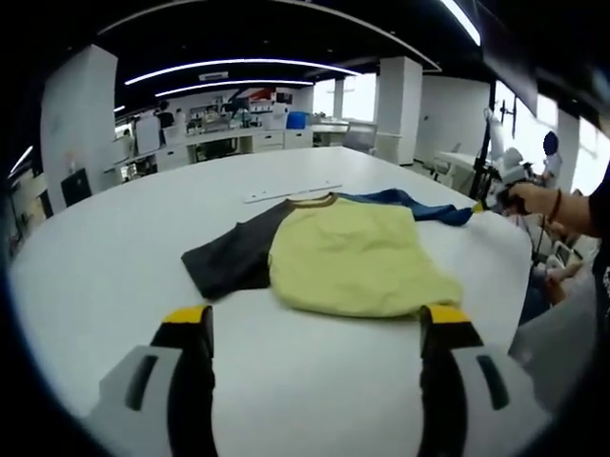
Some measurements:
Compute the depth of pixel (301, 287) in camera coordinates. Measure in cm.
25.2 cm
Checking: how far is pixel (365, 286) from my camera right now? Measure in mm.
261 mm
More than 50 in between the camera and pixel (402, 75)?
yes
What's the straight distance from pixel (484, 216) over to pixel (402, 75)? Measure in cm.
446.0 cm
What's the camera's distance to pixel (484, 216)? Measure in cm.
47.7 cm
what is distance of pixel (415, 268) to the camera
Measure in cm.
29.1 cm
